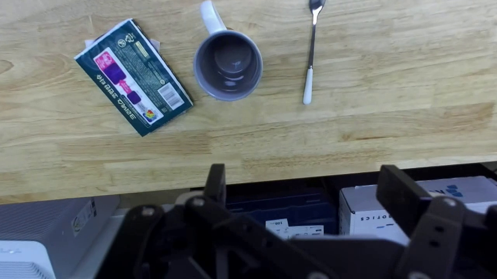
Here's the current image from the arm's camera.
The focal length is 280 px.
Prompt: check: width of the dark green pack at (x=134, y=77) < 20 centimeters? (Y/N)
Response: Y.

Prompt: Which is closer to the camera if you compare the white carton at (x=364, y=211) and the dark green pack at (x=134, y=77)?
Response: dark green pack

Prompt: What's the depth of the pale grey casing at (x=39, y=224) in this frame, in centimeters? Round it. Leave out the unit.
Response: 97

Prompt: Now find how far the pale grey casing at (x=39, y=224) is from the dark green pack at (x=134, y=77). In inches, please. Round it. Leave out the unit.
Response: 33

